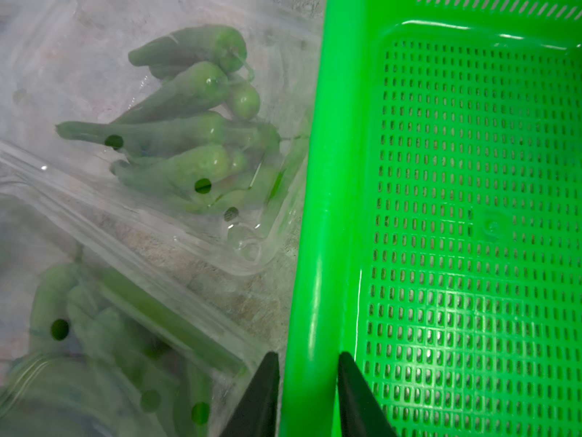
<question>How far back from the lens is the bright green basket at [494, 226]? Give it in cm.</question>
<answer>16.5cm</answer>
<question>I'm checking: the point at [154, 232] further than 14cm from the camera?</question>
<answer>yep</answer>
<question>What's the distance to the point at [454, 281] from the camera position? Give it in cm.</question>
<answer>16.0cm</answer>
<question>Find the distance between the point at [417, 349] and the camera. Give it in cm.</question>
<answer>15.1cm</answer>
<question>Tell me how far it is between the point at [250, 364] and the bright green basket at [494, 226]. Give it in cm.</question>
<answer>19.4cm</answer>
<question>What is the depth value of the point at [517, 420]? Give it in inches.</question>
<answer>5.5in</answer>
